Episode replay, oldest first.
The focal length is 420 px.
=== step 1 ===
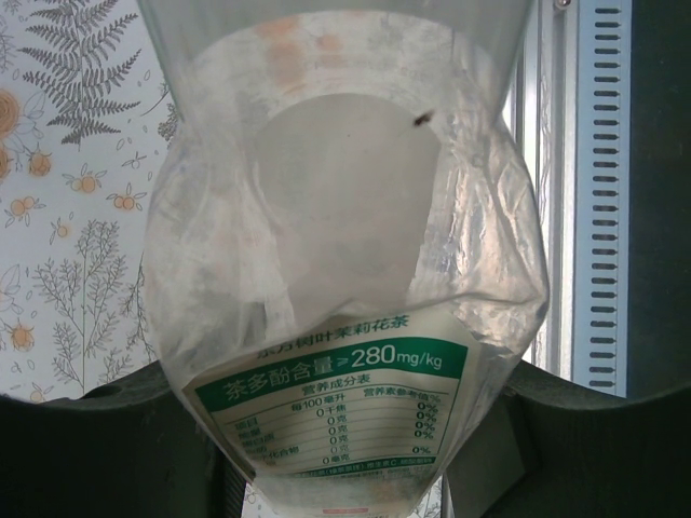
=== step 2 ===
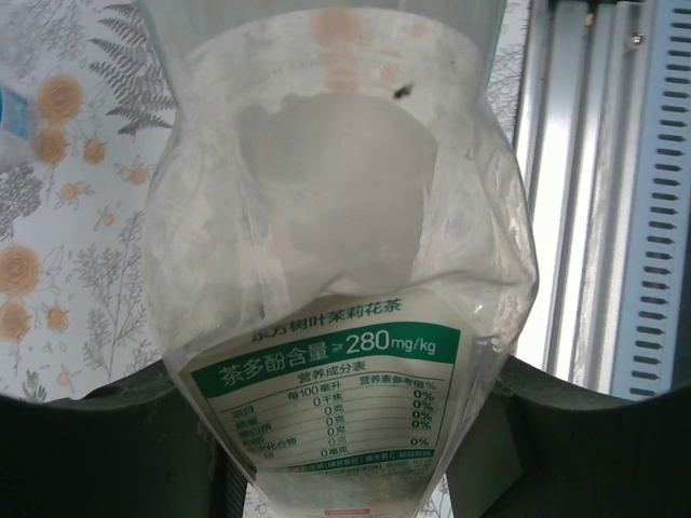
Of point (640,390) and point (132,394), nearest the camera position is point (132,394).
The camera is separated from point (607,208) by 31 centimeters.
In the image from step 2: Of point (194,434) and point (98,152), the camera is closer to point (194,434).
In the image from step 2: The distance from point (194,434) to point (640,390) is 34 centimeters.
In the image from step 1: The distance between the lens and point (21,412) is 4 centimeters.
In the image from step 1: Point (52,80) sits 34 centimeters from the camera.
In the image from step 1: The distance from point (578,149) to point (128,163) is 35 centimeters.
